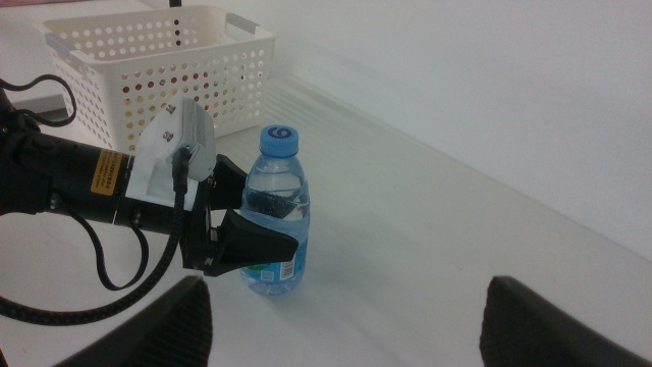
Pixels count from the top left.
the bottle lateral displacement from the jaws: Left: 4.8 cm.
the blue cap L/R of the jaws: Left.
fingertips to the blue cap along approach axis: 24.8 cm.
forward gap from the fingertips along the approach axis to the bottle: 24.3 cm.
